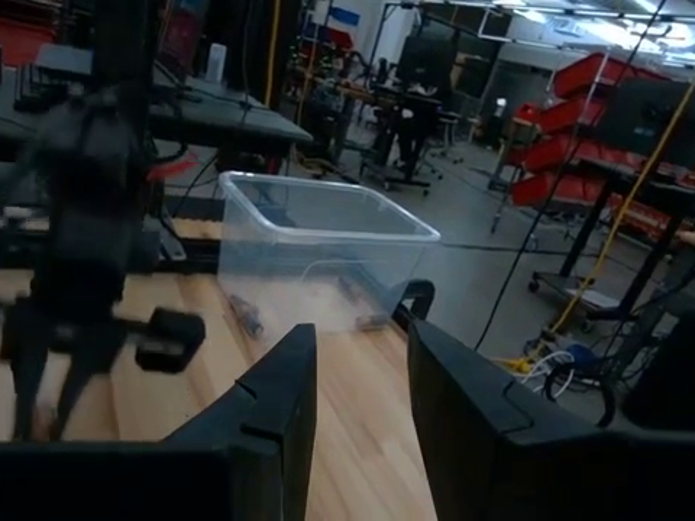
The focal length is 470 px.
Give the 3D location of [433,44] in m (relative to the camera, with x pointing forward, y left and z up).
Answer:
(4.481, -0.794, 2.028)

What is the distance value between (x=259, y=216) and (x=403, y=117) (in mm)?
4287

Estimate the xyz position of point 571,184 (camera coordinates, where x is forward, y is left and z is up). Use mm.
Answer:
(3662, -1662, 569)

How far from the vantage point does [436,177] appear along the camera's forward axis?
524.9cm

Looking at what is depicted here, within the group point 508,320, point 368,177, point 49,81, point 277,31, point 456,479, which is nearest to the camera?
point 456,479

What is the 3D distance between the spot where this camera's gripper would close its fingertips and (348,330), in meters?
0.52

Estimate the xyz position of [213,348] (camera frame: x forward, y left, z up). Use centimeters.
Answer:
(50.7, 14.8, -9.7)

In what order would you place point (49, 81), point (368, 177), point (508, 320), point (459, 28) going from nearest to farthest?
point (49, 81)
point (508, 320)
point (368, 177)
point (459, 28)

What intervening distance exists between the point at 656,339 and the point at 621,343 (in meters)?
0.16

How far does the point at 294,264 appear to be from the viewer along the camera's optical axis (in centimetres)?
51.9

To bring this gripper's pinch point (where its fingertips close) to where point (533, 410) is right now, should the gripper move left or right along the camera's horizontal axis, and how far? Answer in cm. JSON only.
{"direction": "right", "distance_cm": 2.5}

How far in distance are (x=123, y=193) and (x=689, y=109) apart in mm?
3210

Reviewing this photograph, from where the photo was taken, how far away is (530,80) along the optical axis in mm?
5102

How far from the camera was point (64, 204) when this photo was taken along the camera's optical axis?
0.939 feet

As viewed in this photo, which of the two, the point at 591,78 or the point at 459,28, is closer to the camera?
the point at 591,78

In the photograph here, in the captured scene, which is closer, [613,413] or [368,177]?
[613,413]

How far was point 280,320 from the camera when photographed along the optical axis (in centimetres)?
56.1

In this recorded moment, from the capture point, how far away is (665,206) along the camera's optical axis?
9.115ft

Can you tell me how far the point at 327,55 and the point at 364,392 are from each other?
193.32 inches

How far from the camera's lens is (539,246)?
416.9 cm

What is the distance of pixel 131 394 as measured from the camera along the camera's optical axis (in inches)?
16.19

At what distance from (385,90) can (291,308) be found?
14.059 ft

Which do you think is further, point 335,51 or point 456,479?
point 335,51

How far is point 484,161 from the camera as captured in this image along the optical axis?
524.8 cm

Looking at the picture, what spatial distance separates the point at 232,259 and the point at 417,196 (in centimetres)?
435.8

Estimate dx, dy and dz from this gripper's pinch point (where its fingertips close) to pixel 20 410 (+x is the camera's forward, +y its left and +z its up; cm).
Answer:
(15.4, 19.7, -7.1)

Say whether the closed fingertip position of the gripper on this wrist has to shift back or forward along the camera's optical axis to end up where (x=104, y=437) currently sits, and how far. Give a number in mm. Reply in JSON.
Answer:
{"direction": "forward", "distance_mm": 252}
